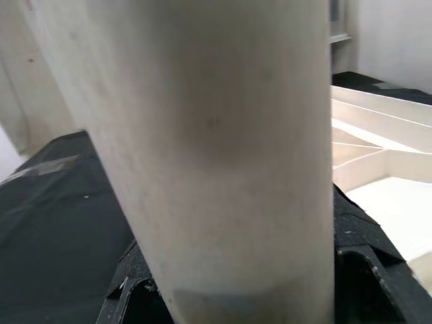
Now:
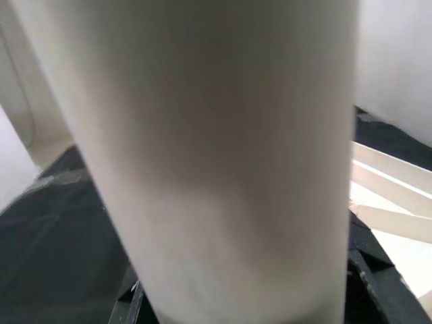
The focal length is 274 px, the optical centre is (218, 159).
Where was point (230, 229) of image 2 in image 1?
out of view
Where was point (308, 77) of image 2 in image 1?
out of view
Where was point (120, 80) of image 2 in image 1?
out of view
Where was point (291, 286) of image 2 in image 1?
out of view
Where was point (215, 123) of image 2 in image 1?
out of view
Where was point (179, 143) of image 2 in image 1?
out of view
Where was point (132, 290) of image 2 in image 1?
on the gripper
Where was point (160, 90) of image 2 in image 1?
out of view
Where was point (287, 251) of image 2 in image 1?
out of view
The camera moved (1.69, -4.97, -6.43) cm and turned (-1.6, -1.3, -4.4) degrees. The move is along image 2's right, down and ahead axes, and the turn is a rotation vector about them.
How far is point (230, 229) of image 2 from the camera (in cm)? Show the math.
In image 1: out of view, so can't triangulate
Estimated depth ≈ 5.4 cm
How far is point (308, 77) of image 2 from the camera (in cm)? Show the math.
In image 1: out of view, so can't triangulate
Estimated depth ≈ 4.6 cm
